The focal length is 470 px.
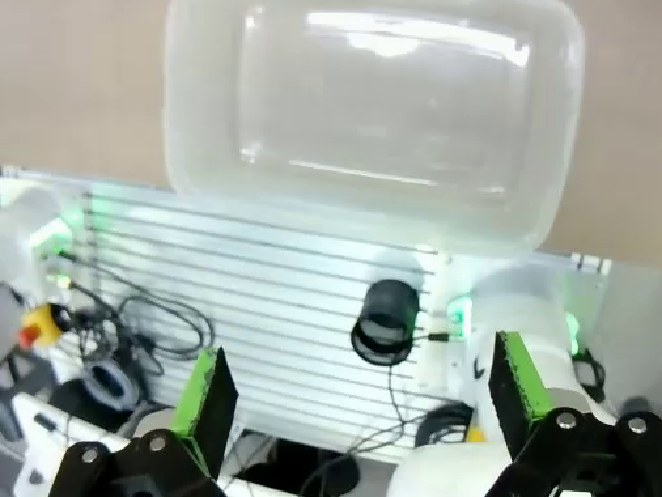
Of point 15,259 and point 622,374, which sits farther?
point 622,374

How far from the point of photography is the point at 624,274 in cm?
128.4

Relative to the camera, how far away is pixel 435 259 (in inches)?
24.47

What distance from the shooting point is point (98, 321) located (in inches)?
31.34

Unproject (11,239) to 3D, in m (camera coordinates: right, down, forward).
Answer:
(-0.518, -0.012, 0.648)

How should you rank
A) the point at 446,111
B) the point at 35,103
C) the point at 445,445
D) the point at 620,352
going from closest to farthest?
the point at 445,445 < the point at 446,111 < the point at 35,103 < the point at 620,352

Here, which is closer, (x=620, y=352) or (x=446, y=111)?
(x=446, y=111)

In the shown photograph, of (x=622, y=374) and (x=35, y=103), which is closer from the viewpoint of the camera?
(x=35, y=103)

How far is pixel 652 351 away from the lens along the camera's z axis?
134.7 cm

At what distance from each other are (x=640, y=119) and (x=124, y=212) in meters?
0.724

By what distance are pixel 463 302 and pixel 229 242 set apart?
13.63 inches

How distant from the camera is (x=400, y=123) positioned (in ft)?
1.425

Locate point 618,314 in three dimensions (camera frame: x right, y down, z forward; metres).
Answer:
(0.927, 0.217, 1.335)

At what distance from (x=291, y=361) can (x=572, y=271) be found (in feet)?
1.469

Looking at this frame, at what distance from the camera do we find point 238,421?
833 millimetres

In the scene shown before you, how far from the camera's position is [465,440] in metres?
0.678

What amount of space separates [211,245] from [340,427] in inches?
14.70

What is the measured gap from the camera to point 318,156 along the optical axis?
1.529ft

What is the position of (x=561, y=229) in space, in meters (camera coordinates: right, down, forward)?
(0.229, -0.018, 0.434)

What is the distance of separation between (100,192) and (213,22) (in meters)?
0.441

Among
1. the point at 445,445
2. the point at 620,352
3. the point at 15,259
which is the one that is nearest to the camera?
the point at 445,445

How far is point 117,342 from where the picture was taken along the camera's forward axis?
79.9cm

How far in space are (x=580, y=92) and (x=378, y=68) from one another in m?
0.191
